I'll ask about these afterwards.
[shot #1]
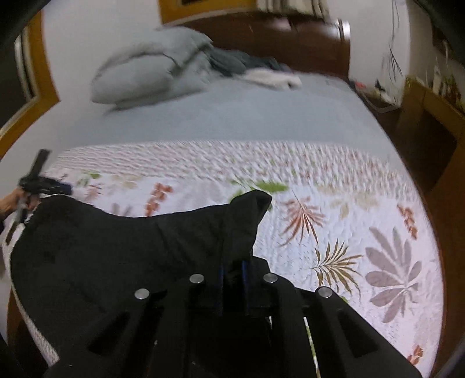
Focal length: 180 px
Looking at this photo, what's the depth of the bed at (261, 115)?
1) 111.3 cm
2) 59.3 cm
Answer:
2)
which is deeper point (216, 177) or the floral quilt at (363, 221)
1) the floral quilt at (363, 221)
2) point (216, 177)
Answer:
2)
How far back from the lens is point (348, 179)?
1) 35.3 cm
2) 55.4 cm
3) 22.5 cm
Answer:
1)
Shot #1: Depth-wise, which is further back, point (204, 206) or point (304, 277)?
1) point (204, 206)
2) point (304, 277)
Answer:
1)
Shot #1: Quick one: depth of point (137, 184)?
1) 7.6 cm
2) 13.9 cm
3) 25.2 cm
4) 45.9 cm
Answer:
4)
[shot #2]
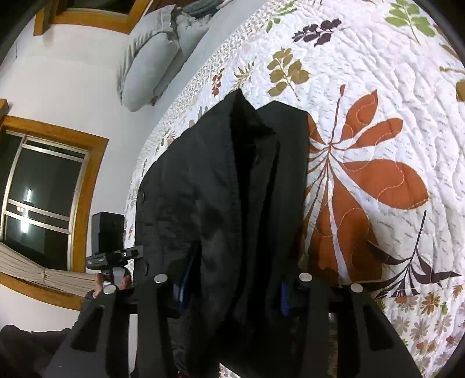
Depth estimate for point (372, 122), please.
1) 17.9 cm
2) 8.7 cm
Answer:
2)
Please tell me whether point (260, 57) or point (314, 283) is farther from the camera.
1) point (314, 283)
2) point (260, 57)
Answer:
2)
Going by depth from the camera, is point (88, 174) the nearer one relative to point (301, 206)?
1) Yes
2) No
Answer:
2)
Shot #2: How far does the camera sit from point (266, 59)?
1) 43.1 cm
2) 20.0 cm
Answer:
2)
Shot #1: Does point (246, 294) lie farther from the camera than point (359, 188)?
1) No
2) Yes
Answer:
1)
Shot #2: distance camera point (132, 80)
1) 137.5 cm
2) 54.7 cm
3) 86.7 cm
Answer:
3)
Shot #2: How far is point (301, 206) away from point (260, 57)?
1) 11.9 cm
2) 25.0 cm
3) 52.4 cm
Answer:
2)
